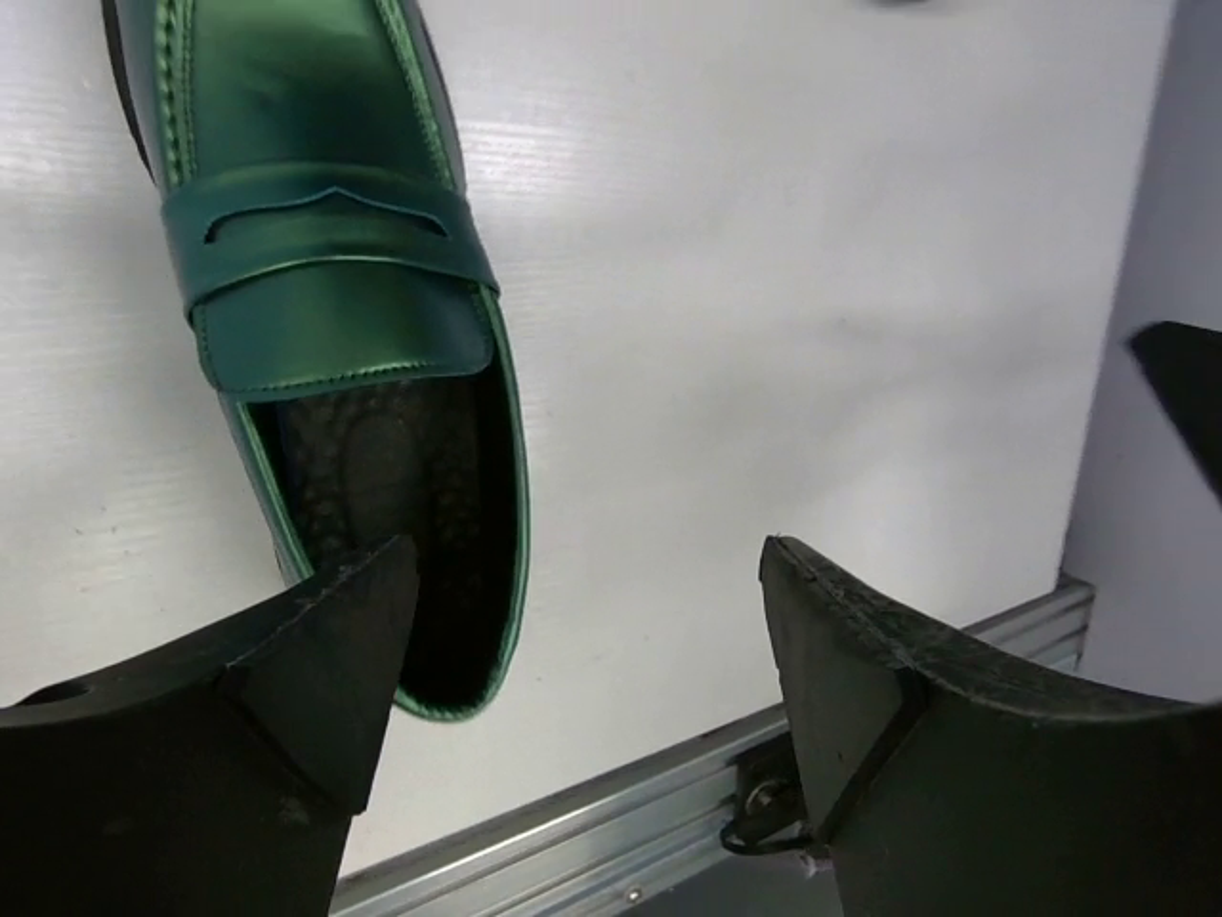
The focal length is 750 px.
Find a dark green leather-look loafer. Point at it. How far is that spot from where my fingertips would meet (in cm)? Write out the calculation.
Where the fingertips would meet: pixel (587, 551), depth ~ 14.9 cm
Dark green leather-look loafer: pixel (291, 123), depth ~ 19.9 cm
Ahead = object depth - fingertip depth = 19.9 - 14.9 = 5.0 cm
Right of the fingertips ~ -8.2 cm
Down from the fingertips ~ -10.9 cm
Total distance = sqrt(ahead**2 + right**2 + down**2) = sqrt(5.0**2 + (-8.2)**2 + (-10.9)**2) = 14.5 cm
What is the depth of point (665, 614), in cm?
40.2
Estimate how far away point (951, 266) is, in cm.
44.4
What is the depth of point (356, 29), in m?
0.21
